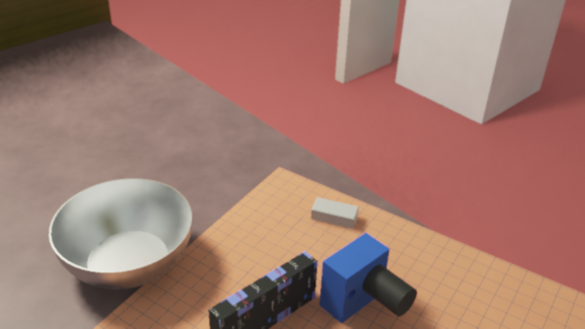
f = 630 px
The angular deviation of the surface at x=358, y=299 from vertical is 1°.
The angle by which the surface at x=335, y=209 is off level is 1°.
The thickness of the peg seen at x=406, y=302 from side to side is 4 cm.
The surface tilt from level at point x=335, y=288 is 90°.
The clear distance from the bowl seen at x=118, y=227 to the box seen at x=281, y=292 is 9 cm.
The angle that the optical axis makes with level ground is 36°.
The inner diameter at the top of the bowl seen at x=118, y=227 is 16 cm.
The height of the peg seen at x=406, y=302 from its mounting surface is 5 cm.
